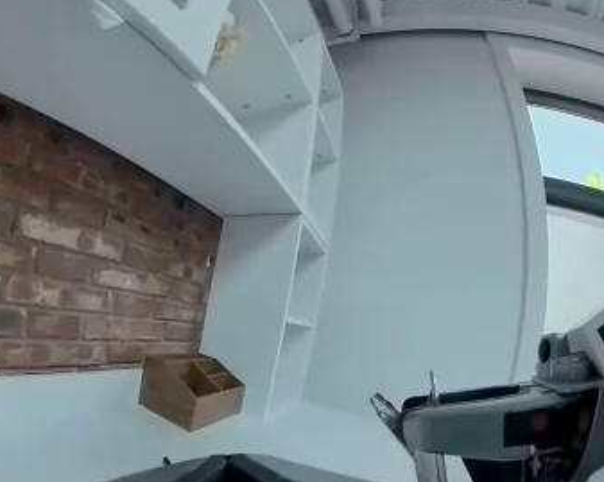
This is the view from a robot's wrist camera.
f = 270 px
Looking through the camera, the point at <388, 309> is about 0.890 m away.
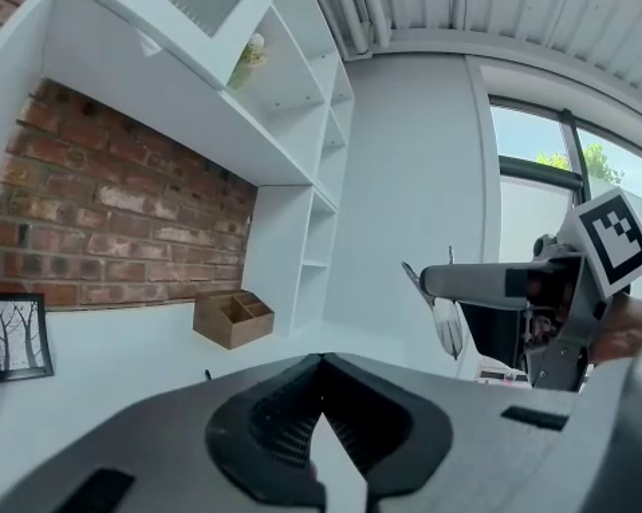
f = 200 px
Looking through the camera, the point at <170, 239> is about 0.510 m away.
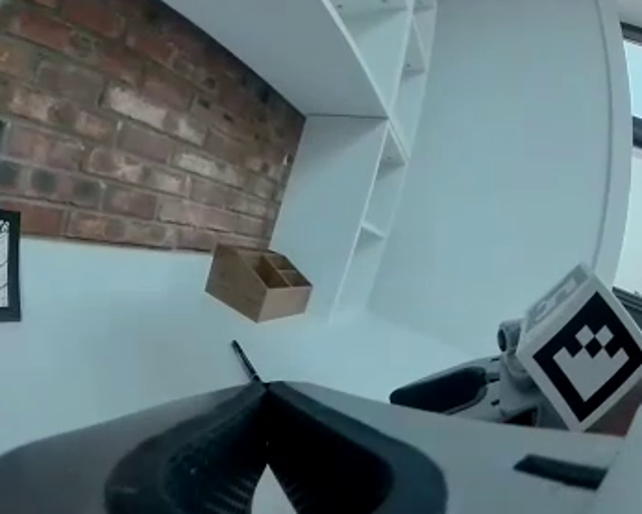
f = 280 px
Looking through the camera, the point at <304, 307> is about 0.683 m away.
